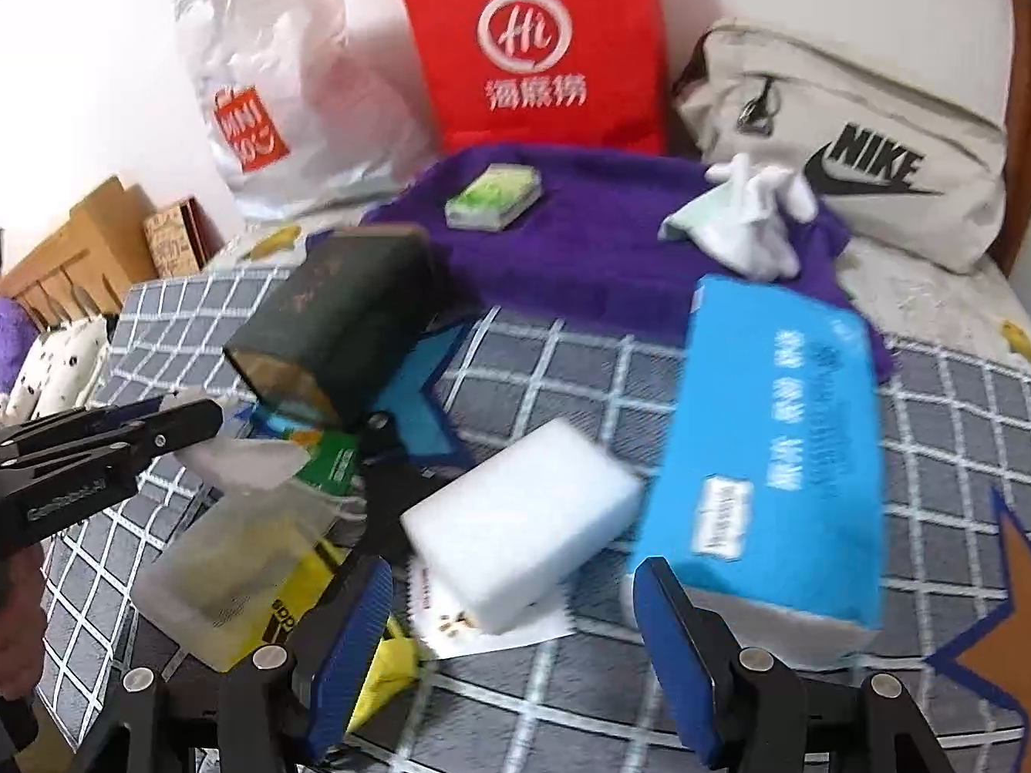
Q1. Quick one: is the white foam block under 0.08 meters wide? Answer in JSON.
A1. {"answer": true}

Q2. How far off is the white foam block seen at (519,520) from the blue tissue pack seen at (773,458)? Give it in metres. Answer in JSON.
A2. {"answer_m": 0.092}

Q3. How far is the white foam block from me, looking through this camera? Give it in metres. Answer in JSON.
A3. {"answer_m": 0.170}

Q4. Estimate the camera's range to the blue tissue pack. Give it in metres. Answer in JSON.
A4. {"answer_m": 0.140}

